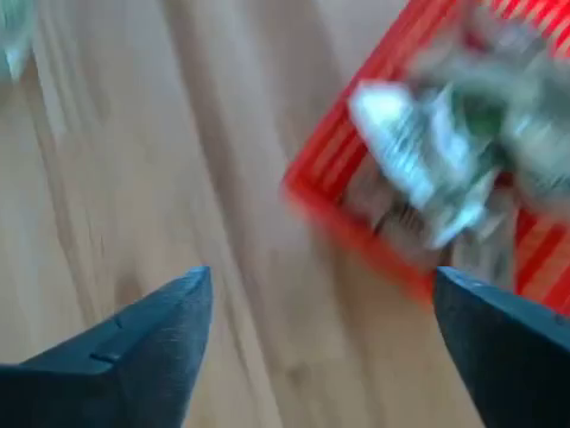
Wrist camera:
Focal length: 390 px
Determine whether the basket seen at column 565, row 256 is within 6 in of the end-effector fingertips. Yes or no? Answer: yes
